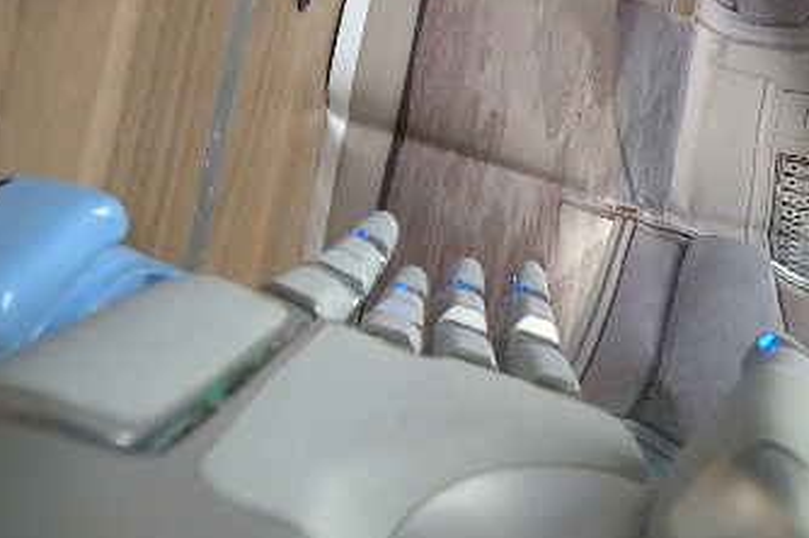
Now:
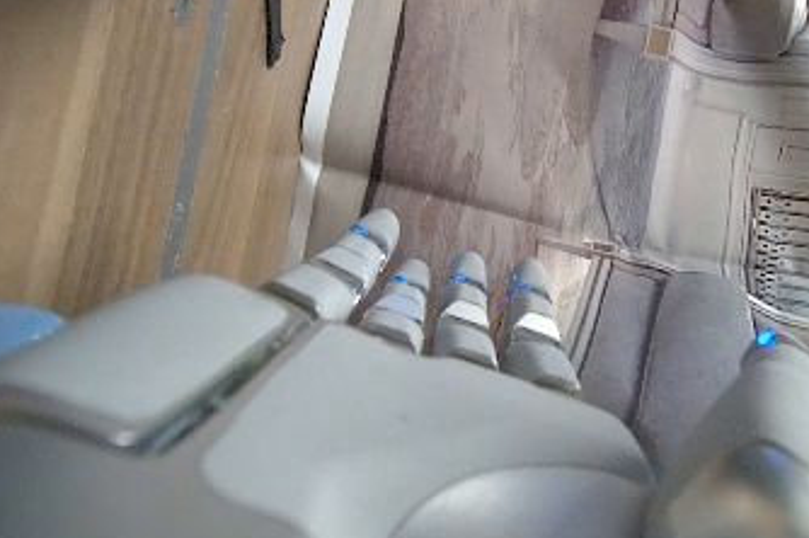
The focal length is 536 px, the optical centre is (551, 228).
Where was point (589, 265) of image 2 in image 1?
[612, 226]
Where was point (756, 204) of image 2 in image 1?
[781, 170]
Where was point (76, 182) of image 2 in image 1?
[123, 86]
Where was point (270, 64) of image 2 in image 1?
[300, 7]
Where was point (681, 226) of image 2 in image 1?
[705, 190]
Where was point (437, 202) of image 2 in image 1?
[461, 160]
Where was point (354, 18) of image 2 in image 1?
out of view
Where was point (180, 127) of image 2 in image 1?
[218, 52]
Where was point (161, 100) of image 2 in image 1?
[201, 20]
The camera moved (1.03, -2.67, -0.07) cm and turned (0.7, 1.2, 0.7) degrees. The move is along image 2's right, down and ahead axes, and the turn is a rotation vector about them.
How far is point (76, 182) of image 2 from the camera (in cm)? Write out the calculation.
Match in image 1: (123, 86)
Lens distortion: small, but non-square pixels can throw off triangulation
Estimated depth ~ 18.3 cm
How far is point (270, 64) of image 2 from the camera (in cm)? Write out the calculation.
Match in image 1: (300, 7)
Lens distortion: small, but non-square pixels can throw off triangulation
Estimated depth ~ 33.2 cm
